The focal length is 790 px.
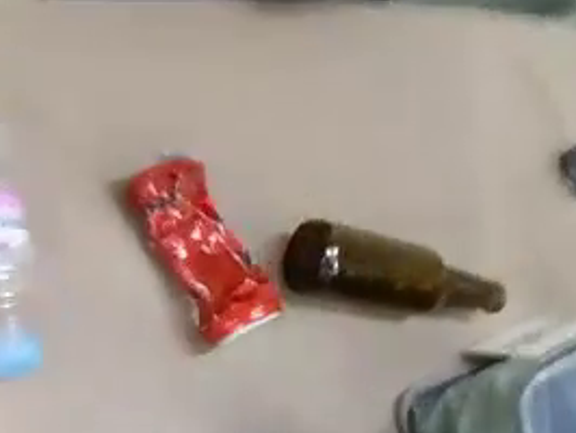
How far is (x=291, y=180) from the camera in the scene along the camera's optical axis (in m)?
0.60

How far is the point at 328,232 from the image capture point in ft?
1.74

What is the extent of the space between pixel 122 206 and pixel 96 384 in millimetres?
120

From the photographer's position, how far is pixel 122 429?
451 millimetres

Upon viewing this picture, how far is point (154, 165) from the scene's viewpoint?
0.54m

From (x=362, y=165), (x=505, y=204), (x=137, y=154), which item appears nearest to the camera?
(x=137, y=154)

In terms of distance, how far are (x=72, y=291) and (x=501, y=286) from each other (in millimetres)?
345

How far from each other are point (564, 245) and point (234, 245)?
0.41 metres

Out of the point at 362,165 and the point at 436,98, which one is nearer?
the point at 362,165

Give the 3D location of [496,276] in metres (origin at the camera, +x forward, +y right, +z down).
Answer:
(0.684, 0.186, 0.051)

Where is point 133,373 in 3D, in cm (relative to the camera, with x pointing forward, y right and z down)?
(46.9, -9.6, 9.4)

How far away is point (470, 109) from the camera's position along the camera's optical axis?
2.493 ft

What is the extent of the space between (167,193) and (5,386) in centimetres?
15.3

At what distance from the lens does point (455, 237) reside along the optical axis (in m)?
0.68

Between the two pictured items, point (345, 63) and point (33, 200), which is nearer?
point (33, 200)

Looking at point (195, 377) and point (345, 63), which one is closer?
point (195, 377)

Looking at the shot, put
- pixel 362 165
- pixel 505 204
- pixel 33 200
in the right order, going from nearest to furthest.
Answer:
pixel 33 200, pixel 362 165, pixel 505 204

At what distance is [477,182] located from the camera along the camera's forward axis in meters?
0.72

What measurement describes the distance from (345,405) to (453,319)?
0.14 metres

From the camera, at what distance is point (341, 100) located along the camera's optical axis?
662mm

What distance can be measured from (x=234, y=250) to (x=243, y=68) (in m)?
0.19

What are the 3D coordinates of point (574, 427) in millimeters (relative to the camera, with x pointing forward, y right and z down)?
(652, 256, 185)

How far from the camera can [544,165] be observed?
796 millimetres
